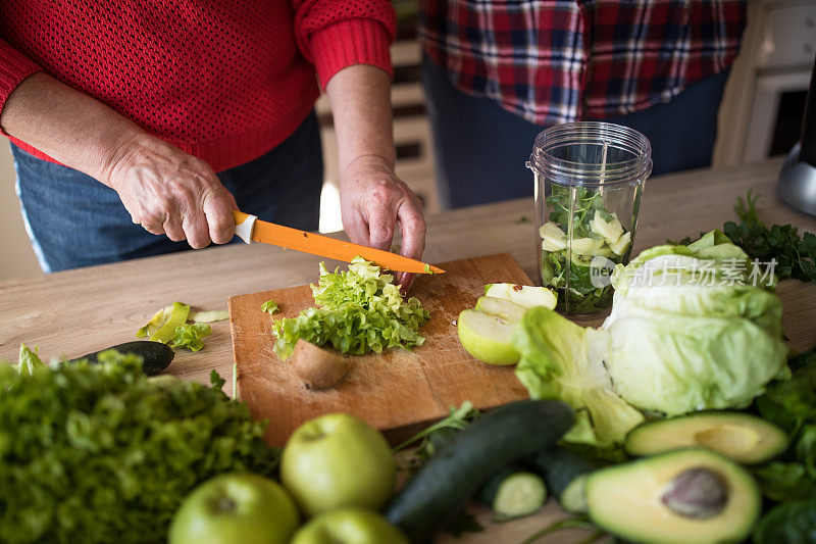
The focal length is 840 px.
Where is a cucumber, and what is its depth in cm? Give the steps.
Pixel: (474, 462)
Opposite edges: (391, 522), (558, 401)
Size in the image = √((558 - 391)² + (522 - 401)²) = 206 px
Actual size ≈ 14.3 cm
Depth = focal length · actual size / size in the image = 840 · 14.3 / 206 = 58.3 cm
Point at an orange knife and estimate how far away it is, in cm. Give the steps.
Pixel: (322, 244)
Opposite edges: (237, 224), (443, 273)
Size in the image = √((443 - 237)² + (273 - 224)²) = 212 px
Actual size ≈ 20.4 cm
Depth = focal length · actual size / size in the image = 840 · 20.4 / 212 = 80.8 cm
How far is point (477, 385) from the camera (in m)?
0.699
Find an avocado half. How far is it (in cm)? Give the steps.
Pixel: (674, 499)
Opposite edges: (587, 497), (760, 499)
Size in the image = √((760 - 587)² + (499 - 497)²) = 173 px
Actual size ≈ 11.3 cm
Depth = focal length · actual size / size in the image = 840 · 11.3 / 173 = 54.9 cm
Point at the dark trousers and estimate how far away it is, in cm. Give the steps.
Pixel: (508, 137)
Opposite edges: (435, 146), (716, 125)
Size in the image = √((716 - 435)² + (146 - 125)²) = 282 px
Actual size ≈ 41.2 cm
Depth = focal length · actual size / size in the image = 840 · 41.2 / 282 = 122.7 cm
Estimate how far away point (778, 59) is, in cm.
153.5
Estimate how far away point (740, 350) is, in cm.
60.9
